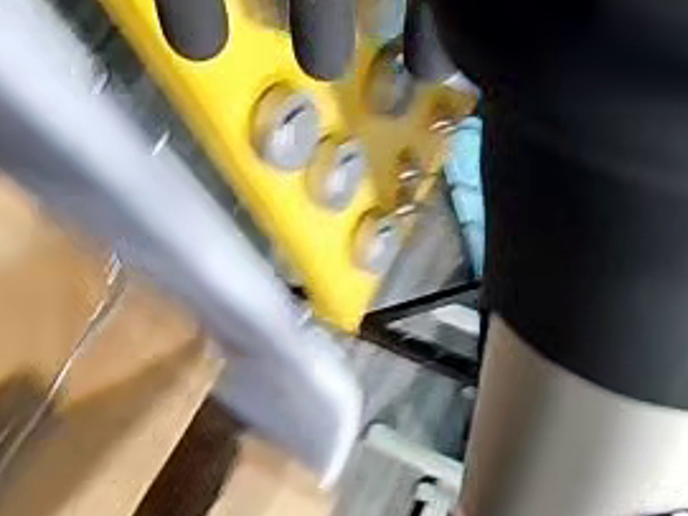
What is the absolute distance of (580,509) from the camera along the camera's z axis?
7.7 cm

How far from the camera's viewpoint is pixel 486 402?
3.30 inches

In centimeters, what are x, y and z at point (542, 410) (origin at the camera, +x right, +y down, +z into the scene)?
(2.0, 1.5, 7.4)

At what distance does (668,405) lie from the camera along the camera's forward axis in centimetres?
6.7

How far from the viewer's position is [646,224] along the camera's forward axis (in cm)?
5.9

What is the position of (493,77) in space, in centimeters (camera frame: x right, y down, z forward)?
(1.3, -1.5, 6.3)

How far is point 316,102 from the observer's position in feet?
2.20

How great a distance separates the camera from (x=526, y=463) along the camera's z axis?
0.258ft

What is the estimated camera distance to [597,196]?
6.0 cm

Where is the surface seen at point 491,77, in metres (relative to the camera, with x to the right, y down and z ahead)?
(0.012, -0.015, 0.063)

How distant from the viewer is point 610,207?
0.06 meters

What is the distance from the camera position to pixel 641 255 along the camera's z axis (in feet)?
0.20
